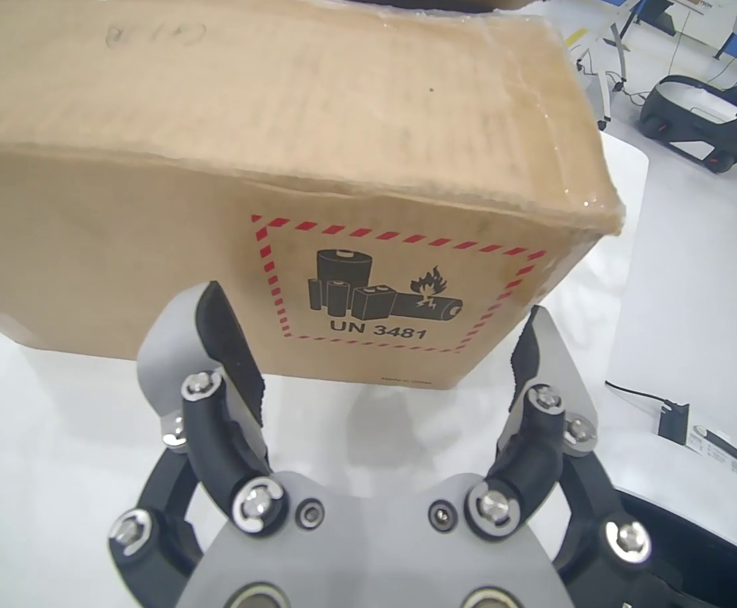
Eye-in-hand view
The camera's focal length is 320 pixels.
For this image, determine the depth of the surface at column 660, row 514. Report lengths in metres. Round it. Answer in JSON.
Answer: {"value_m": 0.41}
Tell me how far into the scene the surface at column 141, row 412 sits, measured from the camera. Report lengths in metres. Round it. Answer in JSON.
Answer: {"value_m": 0.19}
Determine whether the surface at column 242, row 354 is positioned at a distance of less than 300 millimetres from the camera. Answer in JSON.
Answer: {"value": true}
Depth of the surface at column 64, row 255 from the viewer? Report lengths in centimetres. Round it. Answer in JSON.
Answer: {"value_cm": 12}
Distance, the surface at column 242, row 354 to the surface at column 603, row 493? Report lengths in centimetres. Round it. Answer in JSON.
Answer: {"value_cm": 11}
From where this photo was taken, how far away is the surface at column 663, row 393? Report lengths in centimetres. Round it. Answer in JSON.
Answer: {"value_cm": 99}
